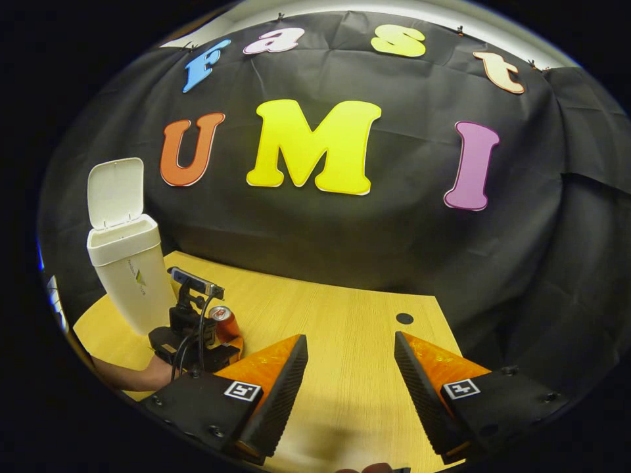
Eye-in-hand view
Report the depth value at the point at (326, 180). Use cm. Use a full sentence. Looking through the camera, the point at (326, 180) is about 54.5 cm away.
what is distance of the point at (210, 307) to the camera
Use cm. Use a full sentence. The distance between the lens and the point at (210, 307) is 53.6 cm.
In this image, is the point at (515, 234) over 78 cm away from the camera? no
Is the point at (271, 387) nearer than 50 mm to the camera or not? no
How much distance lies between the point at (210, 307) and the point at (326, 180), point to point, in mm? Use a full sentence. A string stretched from the point at (210, 307) to the point at (326, 180) would measure 529 mm.
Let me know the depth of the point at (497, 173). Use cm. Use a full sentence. Seen from the camera, the point at (497, 173) lies at a depth of 41.1 cm.
